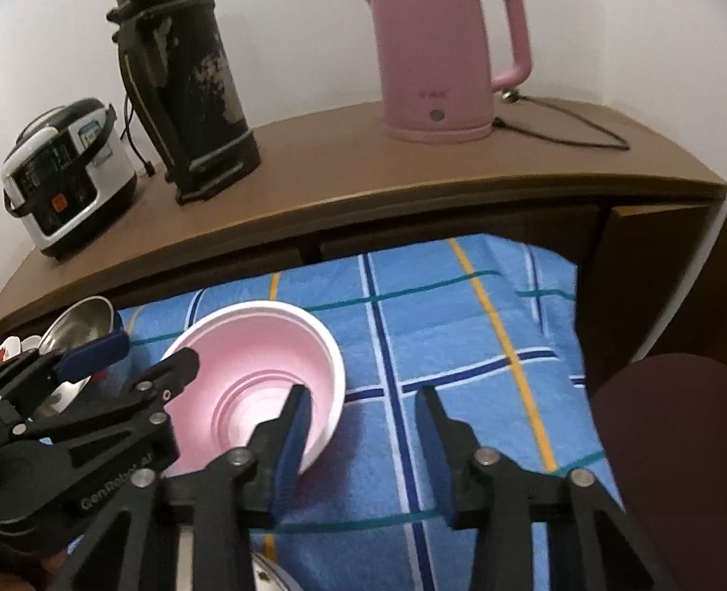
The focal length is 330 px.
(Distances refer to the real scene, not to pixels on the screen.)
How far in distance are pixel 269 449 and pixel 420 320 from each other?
0.157m

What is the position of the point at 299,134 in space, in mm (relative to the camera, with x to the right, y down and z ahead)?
(-95, -246, 451)

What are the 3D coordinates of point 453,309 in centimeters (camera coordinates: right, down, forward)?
(6.3, 0.9, 22.3)

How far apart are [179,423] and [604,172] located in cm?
43.7

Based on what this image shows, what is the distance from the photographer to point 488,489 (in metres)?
0.066

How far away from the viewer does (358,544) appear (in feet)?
0.425

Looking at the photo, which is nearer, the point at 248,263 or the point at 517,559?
the point at 517,559

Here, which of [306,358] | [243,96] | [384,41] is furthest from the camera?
[243,96]

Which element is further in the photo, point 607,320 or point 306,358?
point 607,320

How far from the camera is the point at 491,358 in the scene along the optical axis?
0.192 m

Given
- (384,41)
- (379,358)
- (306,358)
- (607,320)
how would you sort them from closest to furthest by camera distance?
1. (306,358)
2. (379,358)
3. (384,41)
4. (607,320)

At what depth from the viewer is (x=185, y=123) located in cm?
27.2

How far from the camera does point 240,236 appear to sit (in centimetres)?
28.2

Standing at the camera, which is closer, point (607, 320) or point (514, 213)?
point (514, 213)

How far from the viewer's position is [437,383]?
18.9cm

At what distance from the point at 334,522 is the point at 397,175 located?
27.6 centimetres

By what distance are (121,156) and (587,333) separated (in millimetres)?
757

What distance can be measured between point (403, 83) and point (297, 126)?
0.240m

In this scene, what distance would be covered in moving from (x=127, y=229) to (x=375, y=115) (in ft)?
1.311

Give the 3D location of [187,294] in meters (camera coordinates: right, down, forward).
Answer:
(-0.173, -0.002, 0.289)

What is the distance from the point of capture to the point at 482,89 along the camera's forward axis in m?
0.306

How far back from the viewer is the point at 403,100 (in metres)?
0.325

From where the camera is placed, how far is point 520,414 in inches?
6.45
